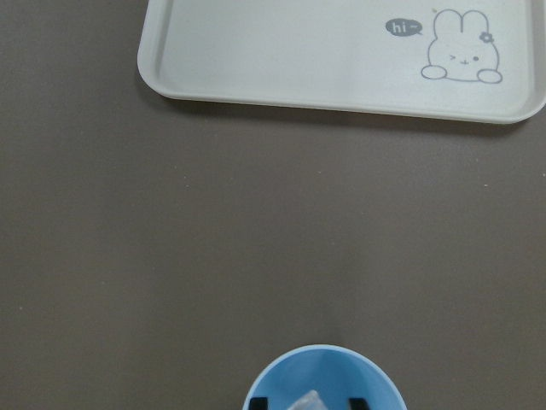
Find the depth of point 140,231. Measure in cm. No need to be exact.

approximately 29 cm

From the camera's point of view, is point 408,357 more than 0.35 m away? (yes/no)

no

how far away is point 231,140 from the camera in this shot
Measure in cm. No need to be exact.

approximately 30 cm

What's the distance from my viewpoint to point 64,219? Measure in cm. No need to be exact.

approximately 29 cm

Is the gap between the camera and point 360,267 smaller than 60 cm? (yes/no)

yes

